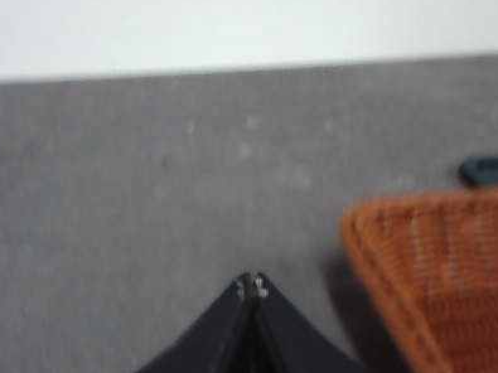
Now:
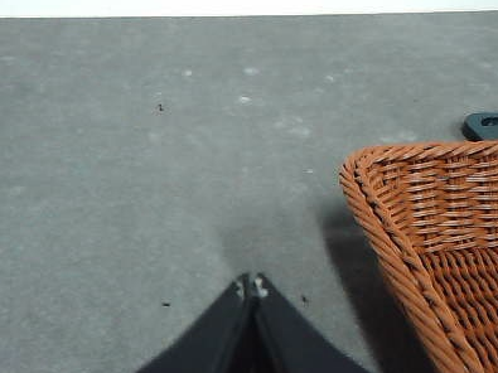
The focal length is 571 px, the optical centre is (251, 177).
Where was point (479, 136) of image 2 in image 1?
[475, 182]
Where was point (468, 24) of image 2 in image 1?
[461, 68]
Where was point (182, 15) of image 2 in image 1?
[183, 70]
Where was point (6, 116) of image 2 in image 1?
[17, 176]
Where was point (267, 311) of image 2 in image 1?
on the gripper
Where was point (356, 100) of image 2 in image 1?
[354, 148]
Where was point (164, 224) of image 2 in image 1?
[171, 279]
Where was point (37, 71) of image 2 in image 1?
[45, 130]
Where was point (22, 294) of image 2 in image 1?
[34, 354]
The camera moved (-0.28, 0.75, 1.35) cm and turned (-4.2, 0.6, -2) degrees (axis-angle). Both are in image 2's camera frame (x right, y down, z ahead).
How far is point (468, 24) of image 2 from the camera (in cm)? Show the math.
In image 1: (461, 68)
Lens distortion: small
Corrected for the turn = (461, 68) rotated by (4.2, -0.6, 2) degrees = (462, 32)
Parallax in y = 32 − 24 = 8 px, too small to triangulate
Depth ≈ 75.1 cm
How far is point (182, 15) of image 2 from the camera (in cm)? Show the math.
In image 1: (183, 70)
Lens distortion: small
Corrected for the turn = (183, 70) rotated by (4.2, -0.6, 2) degrees = (180, 23)
Parallax in y = 23 − 15 = 8 px, too small to triangulate
Depth ≈ 74.6 cm
